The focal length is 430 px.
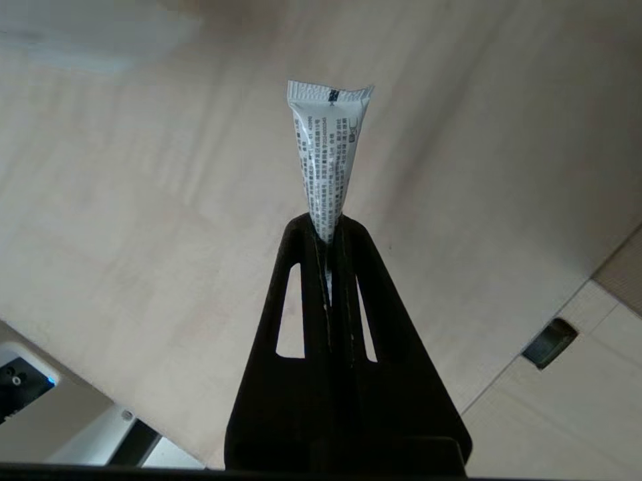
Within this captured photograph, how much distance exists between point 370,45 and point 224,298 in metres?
0.118

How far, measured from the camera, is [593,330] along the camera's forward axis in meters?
0.902

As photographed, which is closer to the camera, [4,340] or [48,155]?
[48,155]

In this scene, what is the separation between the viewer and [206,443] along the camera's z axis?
20.9 centimetres

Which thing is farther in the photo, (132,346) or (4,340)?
(4,340)

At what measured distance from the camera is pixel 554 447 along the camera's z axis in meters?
0.988

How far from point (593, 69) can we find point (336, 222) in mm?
108

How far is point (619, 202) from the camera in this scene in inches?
6.13

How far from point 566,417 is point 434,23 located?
3.438 feet

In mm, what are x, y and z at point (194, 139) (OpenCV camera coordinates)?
(-52, -42, 175)

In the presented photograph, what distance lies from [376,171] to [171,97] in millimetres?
88

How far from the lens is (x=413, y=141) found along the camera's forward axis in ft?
0.535

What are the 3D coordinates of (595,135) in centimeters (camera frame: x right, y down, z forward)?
(9.3, -3.6, 15.4)

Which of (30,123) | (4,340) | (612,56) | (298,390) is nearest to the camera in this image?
(298,390)

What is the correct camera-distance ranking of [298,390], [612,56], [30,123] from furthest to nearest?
[30,123] > [612,56] > [298,390]

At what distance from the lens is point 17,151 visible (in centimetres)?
18.9

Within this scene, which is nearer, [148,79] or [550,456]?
[148,79]

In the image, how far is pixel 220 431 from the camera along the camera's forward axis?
0.205 metres

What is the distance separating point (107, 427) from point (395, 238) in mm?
366

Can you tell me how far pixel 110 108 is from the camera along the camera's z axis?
6.99 inches

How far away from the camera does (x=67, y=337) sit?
0.209 m

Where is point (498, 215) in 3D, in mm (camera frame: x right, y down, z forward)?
(65, -10, 164)

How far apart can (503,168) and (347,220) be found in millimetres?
75
